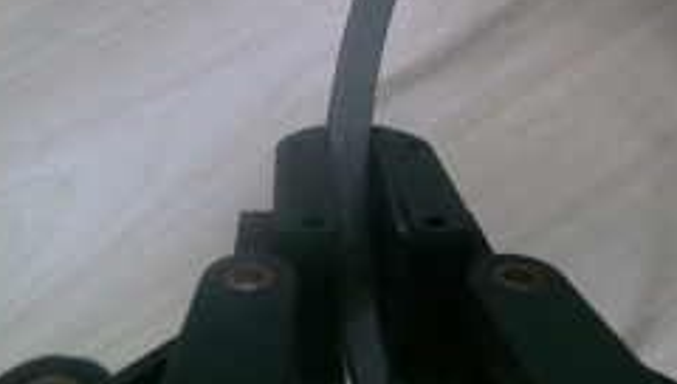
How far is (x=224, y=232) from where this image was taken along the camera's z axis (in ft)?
0.72

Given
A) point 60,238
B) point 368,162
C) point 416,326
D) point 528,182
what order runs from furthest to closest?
point 528,182 → point 60,238 → point 368,162 → point 416,326

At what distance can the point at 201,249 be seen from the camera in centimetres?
21.9

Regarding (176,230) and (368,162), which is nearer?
(368,162)

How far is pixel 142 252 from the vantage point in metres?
0.21

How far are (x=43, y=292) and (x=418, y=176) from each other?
16.6 centimetres

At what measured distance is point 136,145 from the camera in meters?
0.22

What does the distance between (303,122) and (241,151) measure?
0.03 meters

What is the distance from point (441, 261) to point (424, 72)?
0.17 metres

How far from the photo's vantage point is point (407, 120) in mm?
237

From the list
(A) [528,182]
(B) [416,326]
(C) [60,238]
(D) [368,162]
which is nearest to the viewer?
(B) [416,326]

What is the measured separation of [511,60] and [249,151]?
0.364ft

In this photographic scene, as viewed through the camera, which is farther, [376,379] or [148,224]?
[148,224]

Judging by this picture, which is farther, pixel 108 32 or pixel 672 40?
pixel 672 40

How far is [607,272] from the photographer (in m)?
0.25

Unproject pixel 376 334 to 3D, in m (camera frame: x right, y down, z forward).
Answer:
(0.006, 0.022, 0.099)

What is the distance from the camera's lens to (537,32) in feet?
0.82

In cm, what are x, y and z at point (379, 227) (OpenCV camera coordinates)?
(0.6, 0.5, 9.4)

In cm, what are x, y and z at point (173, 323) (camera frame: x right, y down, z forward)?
(-5.8, 4.6, 21.5)

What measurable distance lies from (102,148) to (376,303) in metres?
0.15

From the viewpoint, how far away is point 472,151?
241 mm

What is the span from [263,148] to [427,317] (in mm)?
151

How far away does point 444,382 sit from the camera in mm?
87
